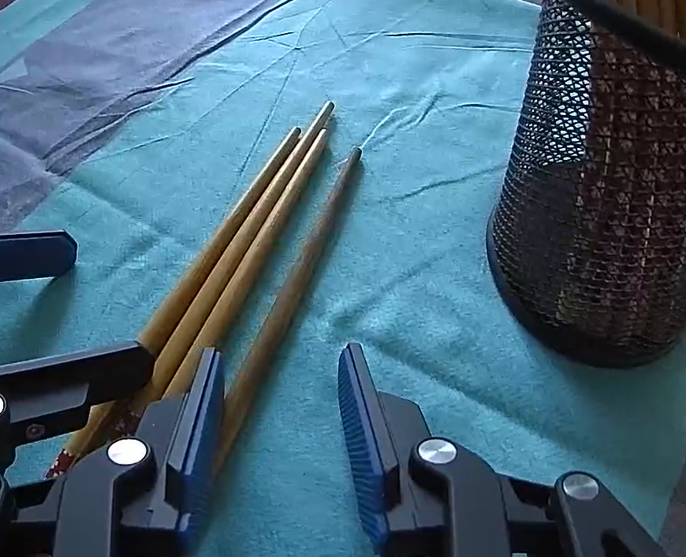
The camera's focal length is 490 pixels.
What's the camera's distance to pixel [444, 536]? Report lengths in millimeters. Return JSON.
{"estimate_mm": 66}
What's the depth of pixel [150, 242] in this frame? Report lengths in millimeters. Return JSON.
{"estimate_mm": 162}
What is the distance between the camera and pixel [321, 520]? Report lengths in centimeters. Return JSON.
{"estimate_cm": 11}
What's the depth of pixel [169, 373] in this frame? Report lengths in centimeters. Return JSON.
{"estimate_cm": 13}
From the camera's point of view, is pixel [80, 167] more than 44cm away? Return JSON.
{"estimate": false}
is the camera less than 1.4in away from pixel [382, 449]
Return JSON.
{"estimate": false}
